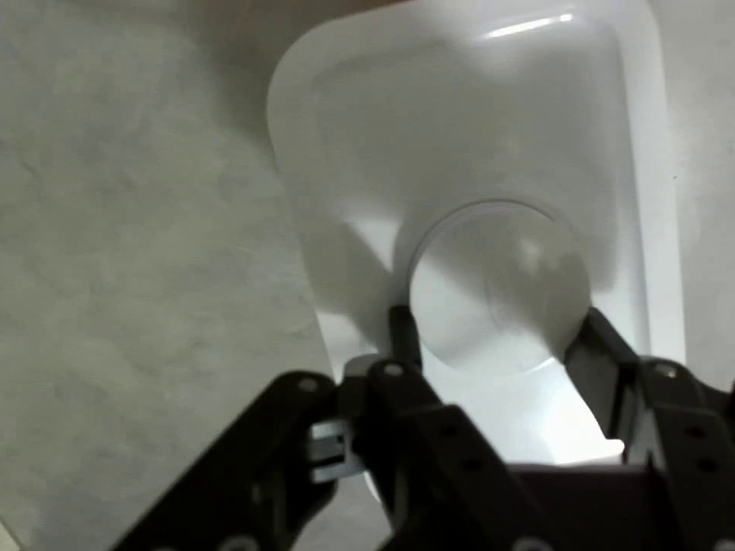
### What depth would a depth sensor at the camera report for point (308, 513) (centimeters)?
11.6

### What distance separates point (184, 219) from the camera (centimeters)?
38.6

### From where this photo was taken, how far away is point (724, 293) (centimeters)?
37.3

### how far away is point (308, 513) from point (687, 196)
Report lengths in centimeters.
32.6

